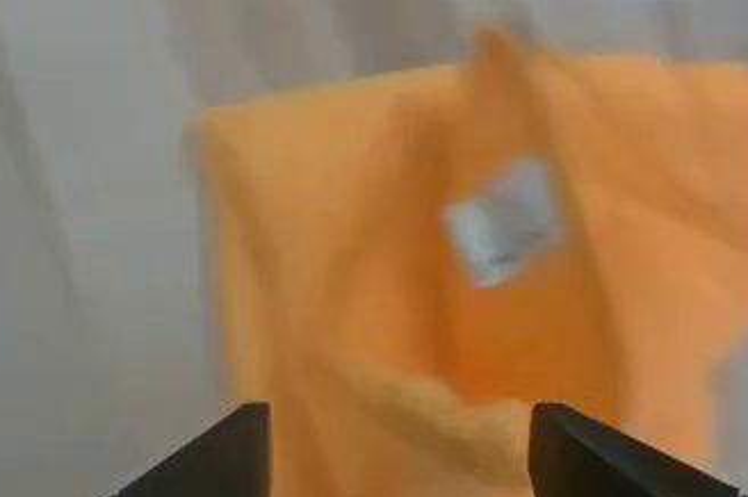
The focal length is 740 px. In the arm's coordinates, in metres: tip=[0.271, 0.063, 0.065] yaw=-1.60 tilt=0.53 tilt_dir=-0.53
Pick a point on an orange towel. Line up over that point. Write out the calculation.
Orange towel: at (493, 240)
Going straight down, the gripper lands at: (304, 407)
Gap right in the picture ≈ 0.039 m
Gap up in the picture ≈ 0.038 m
Picture right, in the arm's axes = (cos(yaw), sin(yaw)) = (cos(-1.60), sin(-1.60)) = (-0.029, -1.000)
Picture up, in the arm's axes = (-sin(yaw), cos(yaw)) = (1.000, -0.029)
Move = gap right × picture right + gap up × picture up = 0.039 × (-0.029, -1.000) + 0.038 × (1.000, -0.029) = (0.037, -0.040) m
Goal = tip + move = (0.271, 0.063) + (0.037, -0.040) = (0.308, 0.023) m
Distance to move = √(0.037² + (-0.040)²) = 0.054 m
Lined up to begin with (within 0.02 m)? 0.054 ≥ 0.02, so no
